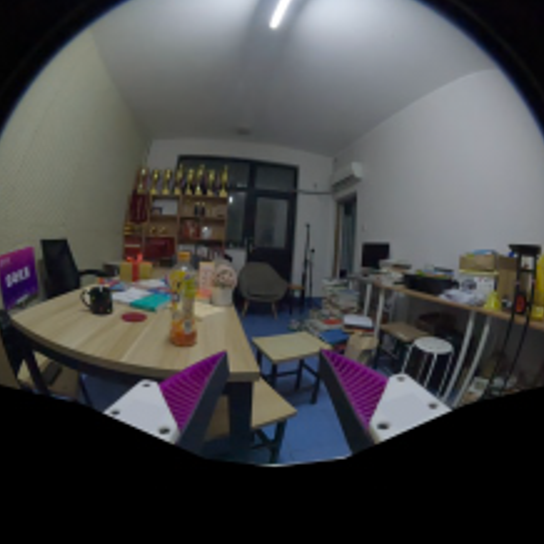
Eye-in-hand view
Prompt: What is the direct line distance between pixel x=180, y=180 and pixel x=270, y=253, in m?
Response: 2.11 metres

Prompt: Now find how far pixel x=383, y=233 is from pixel x=420, y=158. (in m)
Response: 1.20 metres

Prompt: Could you estimate how far pixel x=373, y=215 is from the camera, in m?
Response: 2.93 metres

Prompt: At what distance from the camera does pixel x=383, y=233 appear, in m?
Response: 2.71 metres

Prompt: What distance is pixel x=420, y=158 from the camera at, in m?
Response: 1.84 metres

Prompt: what's the real distance pixel x=183, y=101 to pixel x=138, y=270
(in m)
Response: 2.66 metres

Prompt: Along the viewing direction, how far away is pixel x=180, y=180, in m?
Response: 3.25 metres

